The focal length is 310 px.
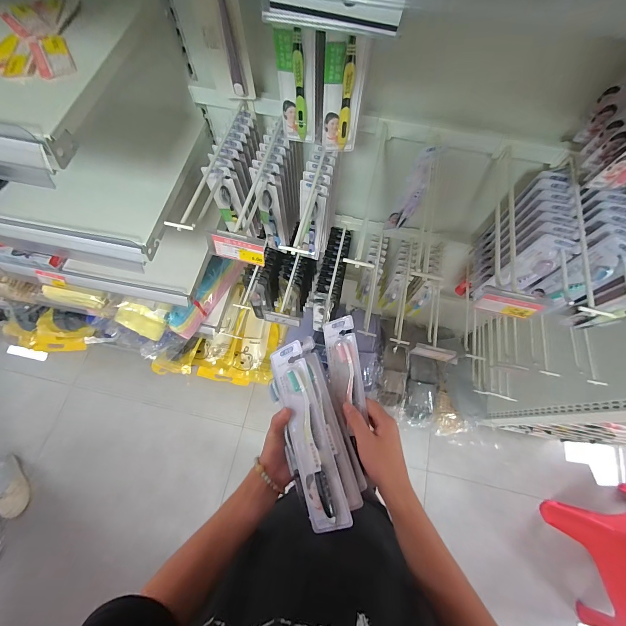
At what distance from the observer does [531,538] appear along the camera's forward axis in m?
1.289

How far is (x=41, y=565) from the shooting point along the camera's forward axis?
1.211 m

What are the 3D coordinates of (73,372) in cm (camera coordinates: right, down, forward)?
(-108.8, 26.9, 140.9)

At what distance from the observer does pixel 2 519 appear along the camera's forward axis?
1228 millimetres

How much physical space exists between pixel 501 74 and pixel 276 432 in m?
0.664

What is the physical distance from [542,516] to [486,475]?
0.253 meters

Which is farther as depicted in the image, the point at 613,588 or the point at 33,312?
the point at 33,312

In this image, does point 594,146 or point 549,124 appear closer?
point 594,146

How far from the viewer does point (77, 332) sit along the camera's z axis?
4.232ft

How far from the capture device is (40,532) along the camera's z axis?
1.241 meters

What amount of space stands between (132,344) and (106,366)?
16.4cm

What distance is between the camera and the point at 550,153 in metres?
0.510

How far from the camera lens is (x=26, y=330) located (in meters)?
1.277

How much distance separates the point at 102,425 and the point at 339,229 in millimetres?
1367

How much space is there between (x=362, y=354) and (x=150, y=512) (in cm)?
112.8

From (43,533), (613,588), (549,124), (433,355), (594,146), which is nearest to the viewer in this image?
(594,146)

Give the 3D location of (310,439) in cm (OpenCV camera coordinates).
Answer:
(-0.3, 16.2, 39.6)

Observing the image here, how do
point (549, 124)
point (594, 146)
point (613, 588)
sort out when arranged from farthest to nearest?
point (613, 588)
point (549, 124)
point (594, 146)

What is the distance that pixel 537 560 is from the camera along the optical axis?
127.4 centimetres

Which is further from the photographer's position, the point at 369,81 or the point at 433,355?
the point at 433,355

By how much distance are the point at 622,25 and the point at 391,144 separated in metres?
0.308

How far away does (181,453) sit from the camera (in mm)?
1397

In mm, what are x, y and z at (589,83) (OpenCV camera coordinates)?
(395, -327, 443)
